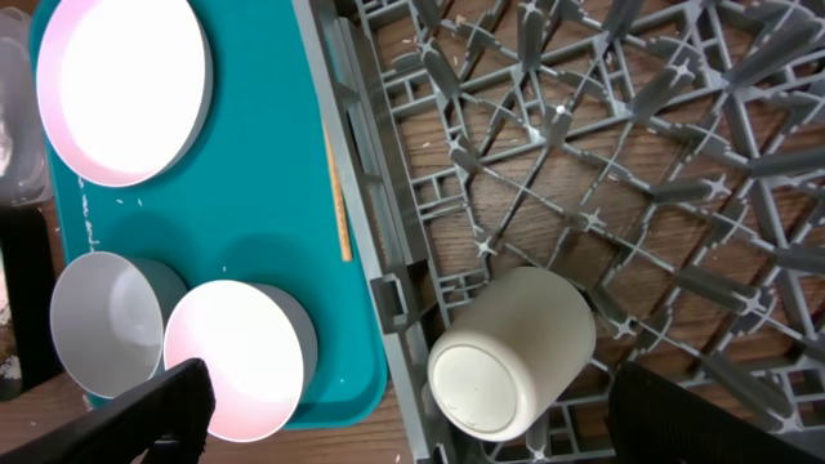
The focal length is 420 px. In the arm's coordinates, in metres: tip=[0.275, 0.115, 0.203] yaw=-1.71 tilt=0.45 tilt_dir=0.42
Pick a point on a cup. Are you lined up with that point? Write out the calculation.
Cup: at (511, 353)
Where the gripper would land: (481, 267)
Gap right in the picture ≈ 0.022 m
Gap up in the picture ≈ -0.023 m
Picture right, in the arm's axes = (cos(yaw), sin(yaw)) = (cos(-1.71), sin(-1.71)) = (-0.139, -0.990)
Picture up, in the arm's axes = (-sin(yaw), cos(yaw)) = (0.990, -0.139)
Move = gap right * picture right + gap up * picture up = 0.022 * (-0.139, -0.990) + (-0.023) * (0.990, -0.139) = (-0.026, -0.019) m
Target = tip + move = (0.275, 0.115) + (-0.026, -0.019) = (0.249, 0.096) m
Length of the move = sqrt((-0.026)^2 + (-0.019)^2) = 0.032 m
Lined up (within 0.02 m)? 0.032 >= 0.02, so no
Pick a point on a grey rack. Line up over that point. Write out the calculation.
Grey rack: at (768, 77)
Where the gripper would land: (481, 267)
Gap right in the picture ≈ 0.163 m
Gap up in the picture ≈ 0.118 m
Picture right, in the arm's axes = (cos(yaw), sin(yaw)) = (cos(-1.71), sin(-1.71)) = (-0.139, -0.990)
Picture up, in the arm's axes = (-sin(yaw), cos(yaw)) = (0.990, -0.139)
Move = gap right * picture right + gap up * picture up = 0.163 * (-0.139, -0.990) + 0.118 * (0.990, -0.139) = (0.094, -0.178) m
Target = tip + move = (0.275, 0.115) + (0.094, -0.178) = (0.369, -0.063) m
Length of the move = sqrt(0.094^2 + (-0.178)^2) = 0.201 m
Lined up before the move (within 0.02 m)? 0.201 >= 0.02, so no
